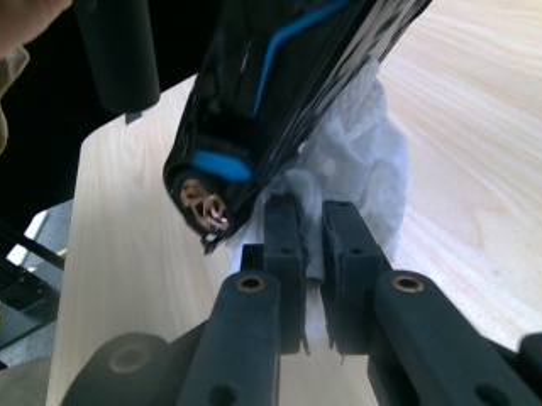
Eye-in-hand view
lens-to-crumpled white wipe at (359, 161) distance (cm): 9.8
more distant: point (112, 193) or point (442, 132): point (112, 193)
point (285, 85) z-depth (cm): 8.0
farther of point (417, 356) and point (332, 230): point (332, 230)
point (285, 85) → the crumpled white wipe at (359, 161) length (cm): 3.1
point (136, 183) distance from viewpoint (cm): 32.7
